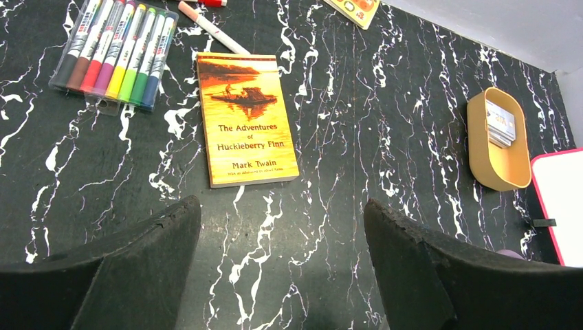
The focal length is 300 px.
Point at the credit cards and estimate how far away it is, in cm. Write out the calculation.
Location: (500, 122)
Edge pixels: (499, 107), (503, 146)
Size in pixels = √((503 − 499)² + (146 − 107)²) = 39 px
Actual size ≈ 7.6 cm
Depth = focal length × actual size ÷ size in pixels = 300 × 7.6 ÷ 39 = 58.5 cm
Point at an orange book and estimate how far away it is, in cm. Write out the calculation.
Location: (246, 117)
Edge pixels: (203, 121), (286, 111)
Size in pixels = √((286 − 203)² + (121 − 111)²) = 84 px
Actual size ≈ 10.7 cm
Depth = focal length × actual size ÷ size in pixels = 300 × 10.7 ÷ 84 = 38.2 cm
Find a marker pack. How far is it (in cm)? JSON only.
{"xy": [113, 48], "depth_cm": 34.6}
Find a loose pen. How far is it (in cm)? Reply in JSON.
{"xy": [218, 35], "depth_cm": 40.8}
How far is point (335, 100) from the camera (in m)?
0.460
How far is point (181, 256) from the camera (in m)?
0.122
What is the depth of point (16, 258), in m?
0.269
